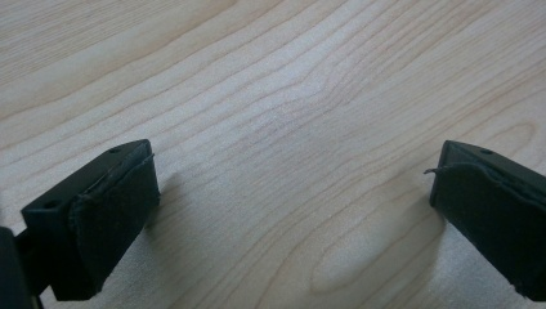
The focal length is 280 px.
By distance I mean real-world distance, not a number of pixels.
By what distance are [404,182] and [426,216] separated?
0.013 metres

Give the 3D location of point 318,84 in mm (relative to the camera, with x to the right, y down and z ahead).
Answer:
(19, -29, 116)

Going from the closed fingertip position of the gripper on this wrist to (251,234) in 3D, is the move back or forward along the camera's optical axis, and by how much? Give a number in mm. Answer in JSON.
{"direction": "back", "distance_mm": 19}

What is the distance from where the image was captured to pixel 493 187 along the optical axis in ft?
0.212

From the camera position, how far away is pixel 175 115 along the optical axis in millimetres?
110

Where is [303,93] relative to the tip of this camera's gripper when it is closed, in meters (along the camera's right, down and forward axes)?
(0.002, -0.027, 0.002)

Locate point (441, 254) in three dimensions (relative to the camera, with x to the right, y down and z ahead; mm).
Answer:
(54, 32, 90)

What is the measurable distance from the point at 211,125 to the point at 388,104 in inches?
2.78

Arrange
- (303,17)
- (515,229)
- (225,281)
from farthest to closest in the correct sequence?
(303,17), (225,281), (515,229)

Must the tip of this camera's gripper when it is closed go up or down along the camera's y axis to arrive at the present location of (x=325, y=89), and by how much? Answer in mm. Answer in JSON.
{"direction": "up", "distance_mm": 29}

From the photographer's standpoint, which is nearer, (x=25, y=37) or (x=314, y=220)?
(x=314, y=220)

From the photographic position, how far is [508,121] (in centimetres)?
10.9

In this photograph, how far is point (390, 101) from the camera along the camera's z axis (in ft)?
0.369

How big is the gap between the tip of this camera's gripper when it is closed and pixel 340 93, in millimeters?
32

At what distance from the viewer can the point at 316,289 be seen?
0.086 meters

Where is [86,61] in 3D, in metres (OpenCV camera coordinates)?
(-0.081, -0.041, 0.120)

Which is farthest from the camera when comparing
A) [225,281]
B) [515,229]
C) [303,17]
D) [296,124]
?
[303,17]

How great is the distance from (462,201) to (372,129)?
0.042 m

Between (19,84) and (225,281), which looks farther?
(19,84)

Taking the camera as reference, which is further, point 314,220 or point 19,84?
point 19,84

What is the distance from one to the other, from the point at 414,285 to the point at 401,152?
0.045 meters

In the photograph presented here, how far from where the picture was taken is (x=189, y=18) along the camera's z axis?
0.130m

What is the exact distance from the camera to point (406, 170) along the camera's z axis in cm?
10.1

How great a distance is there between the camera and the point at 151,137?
10.6cm

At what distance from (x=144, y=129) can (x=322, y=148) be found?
6.8 centimetres

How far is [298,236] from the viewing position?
3.63 inches
